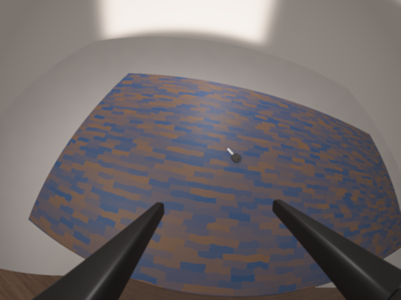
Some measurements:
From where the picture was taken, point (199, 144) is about 429 mm away.
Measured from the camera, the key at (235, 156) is 413 mm away.
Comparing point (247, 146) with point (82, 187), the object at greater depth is point (247, 146).
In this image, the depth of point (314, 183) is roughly 385 mm.
